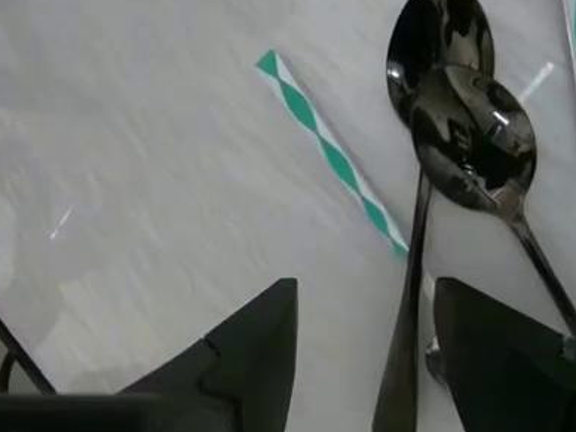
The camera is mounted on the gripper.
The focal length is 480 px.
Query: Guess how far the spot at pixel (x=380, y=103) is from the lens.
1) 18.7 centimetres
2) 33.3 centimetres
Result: 1) 18.7 centimetres
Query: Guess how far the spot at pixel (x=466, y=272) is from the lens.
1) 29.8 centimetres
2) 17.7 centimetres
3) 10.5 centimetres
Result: 2) 17.7 centimetres
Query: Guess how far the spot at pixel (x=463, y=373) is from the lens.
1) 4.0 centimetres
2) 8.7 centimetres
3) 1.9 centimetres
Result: 2) 8.7 centimetres
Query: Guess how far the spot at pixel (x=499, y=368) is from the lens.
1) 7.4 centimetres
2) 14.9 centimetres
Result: 1) 7.4 centimetres
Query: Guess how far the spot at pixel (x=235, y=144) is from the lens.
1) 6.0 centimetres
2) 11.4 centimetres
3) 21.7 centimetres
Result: 3) 21.7 centimetres
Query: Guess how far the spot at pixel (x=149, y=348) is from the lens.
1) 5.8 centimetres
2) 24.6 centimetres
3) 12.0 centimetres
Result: 2) 24.6 centimetres
